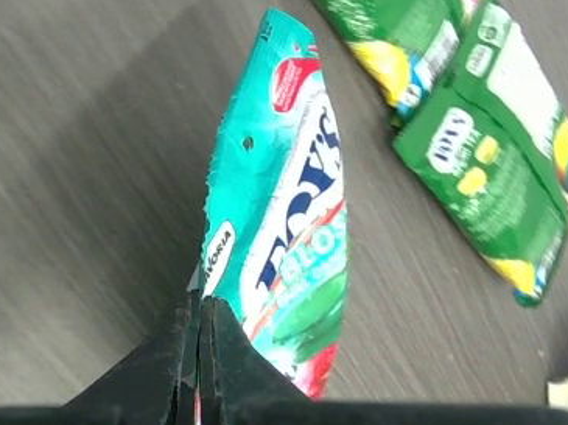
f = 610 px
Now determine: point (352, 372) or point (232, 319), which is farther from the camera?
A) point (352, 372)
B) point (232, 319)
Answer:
A)
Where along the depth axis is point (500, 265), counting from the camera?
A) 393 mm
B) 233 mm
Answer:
A)
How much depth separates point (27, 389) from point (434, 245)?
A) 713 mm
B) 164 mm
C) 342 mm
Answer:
B)
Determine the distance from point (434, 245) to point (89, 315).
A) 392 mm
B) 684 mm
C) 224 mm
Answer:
C)
